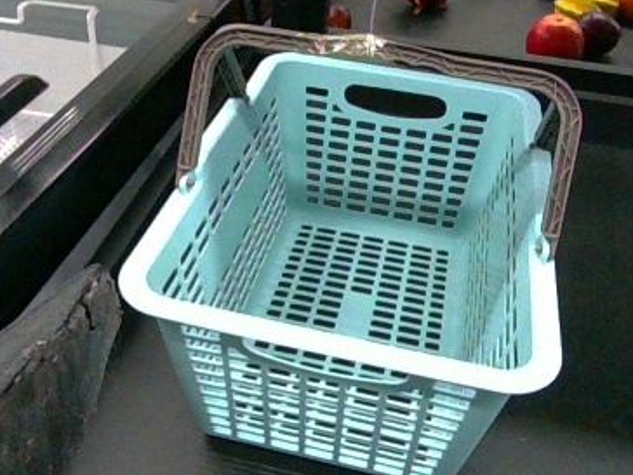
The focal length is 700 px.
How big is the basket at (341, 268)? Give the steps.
Real size ~ 33.0 cm
Edges: (311, 459), (396, 46)
Size in the image = sqrt((396 - 311)**2 + (459 - 46)**2) = 422 px
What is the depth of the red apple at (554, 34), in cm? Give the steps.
Real size ~ 9.2 cm
Edges: (528, 31), (583, 38)
Size in the image = sqrt((583 - 528)**2 + (38 - 31)**2) = 55 px
Distance = focal length * real size / size in the image = 700 * 9.2 / 55 = 117.1 cm
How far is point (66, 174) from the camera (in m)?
0.628
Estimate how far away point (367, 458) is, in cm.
53.5
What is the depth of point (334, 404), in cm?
49.3
